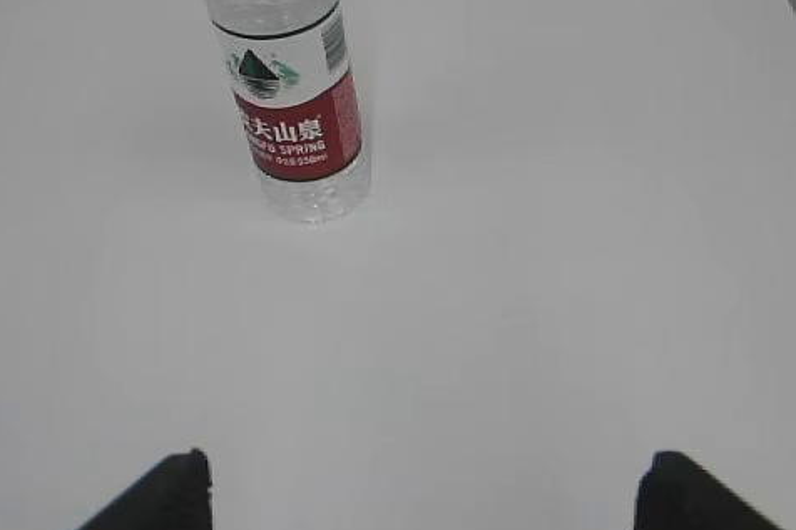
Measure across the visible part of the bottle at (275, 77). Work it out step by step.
Physical size ~ 5.8 cm
Edges: (230, 85), (348, 66)
Size in pixels = sqrt((348 - 230)**2 + (85 - 66)**2) = 120 px
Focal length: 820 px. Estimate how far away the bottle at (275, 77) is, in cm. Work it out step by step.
Distance from the camera = focal length * physical size / size in pixels = 820 * 5.8 / 120 = 39.6 cm
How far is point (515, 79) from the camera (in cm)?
54.3
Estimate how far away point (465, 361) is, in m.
0.404
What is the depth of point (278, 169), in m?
0.438
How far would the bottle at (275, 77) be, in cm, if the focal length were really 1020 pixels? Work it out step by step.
Distance from the camera = focal length * physical size / size in pixels = 1020 * 5.8 / 120 = 49.3 cm
